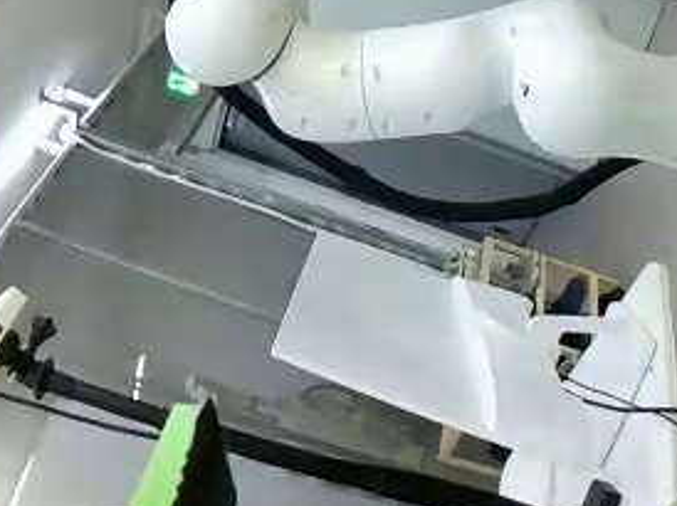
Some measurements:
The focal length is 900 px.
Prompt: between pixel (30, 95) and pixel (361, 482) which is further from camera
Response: pixel (30, 95)

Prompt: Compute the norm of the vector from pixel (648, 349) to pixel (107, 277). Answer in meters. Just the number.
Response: 2.92

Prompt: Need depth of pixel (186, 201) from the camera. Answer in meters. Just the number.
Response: 4.19

